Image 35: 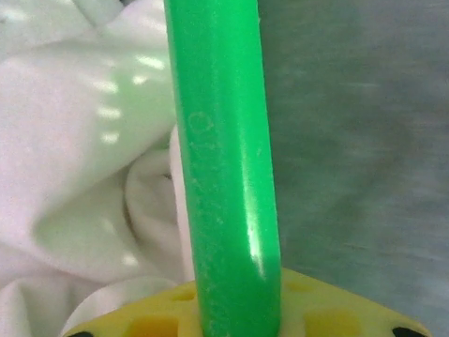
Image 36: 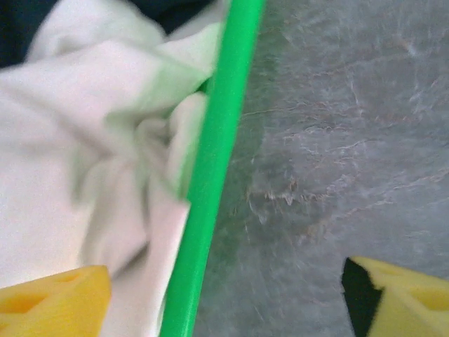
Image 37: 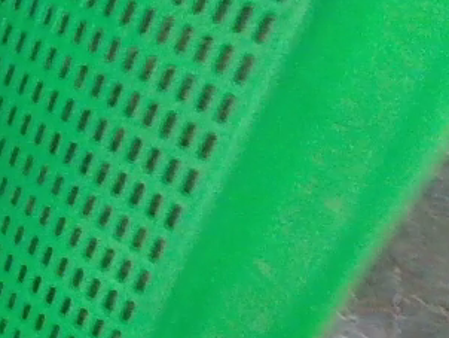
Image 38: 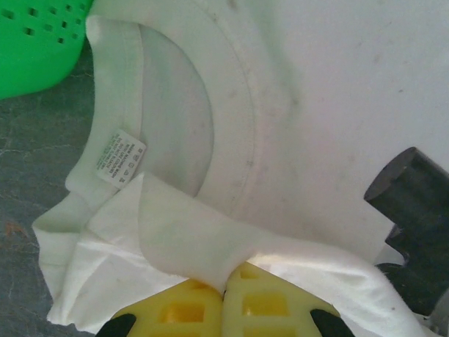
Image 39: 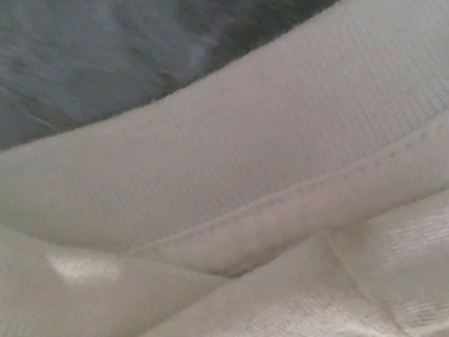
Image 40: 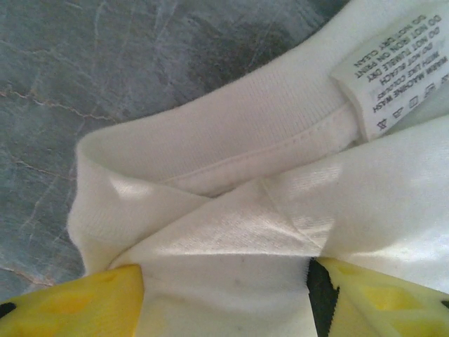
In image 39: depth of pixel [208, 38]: 0.077 m
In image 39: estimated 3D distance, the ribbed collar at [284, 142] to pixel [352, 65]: 0.014 m
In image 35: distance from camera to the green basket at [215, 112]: 0.052 m
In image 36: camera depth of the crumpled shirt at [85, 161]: 0.150 m
